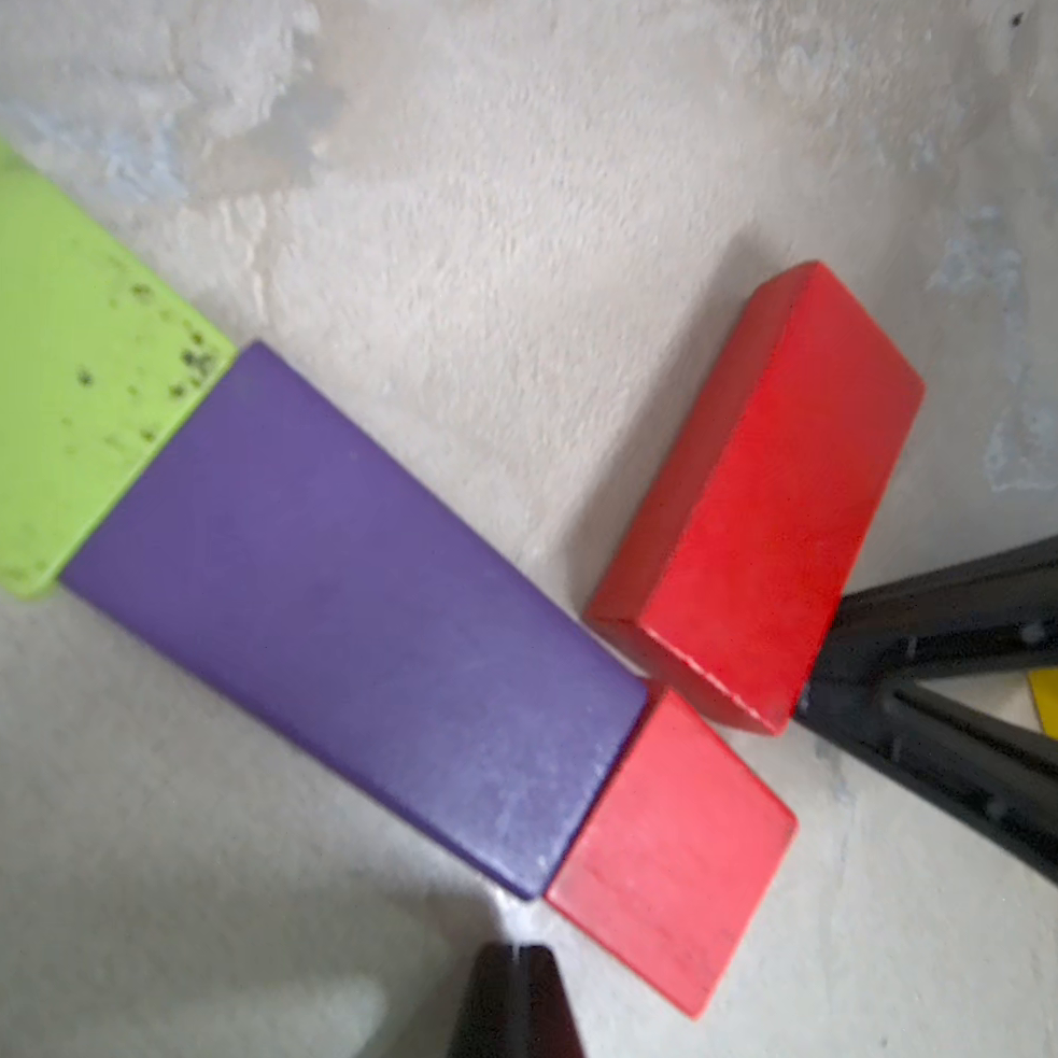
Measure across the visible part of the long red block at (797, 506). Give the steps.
Real size: about 3.3 cm
Edges: (675, 443), (865, 542)
Apparent size = sqrt((865 - 675)^2 + (542 - 443)^2) = 214 px
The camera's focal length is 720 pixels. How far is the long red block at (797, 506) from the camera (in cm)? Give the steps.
Distance = focal length * real size / apparent size = 720 * 3.3 / 214 = 11.1 cm
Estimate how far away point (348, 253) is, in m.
0.089
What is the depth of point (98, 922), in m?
0.076
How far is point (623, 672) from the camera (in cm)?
9.0
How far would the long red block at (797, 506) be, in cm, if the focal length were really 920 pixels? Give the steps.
Distance = focal length * real size / apparent size = 920 * 3.3 / 214 = 14.2 cm
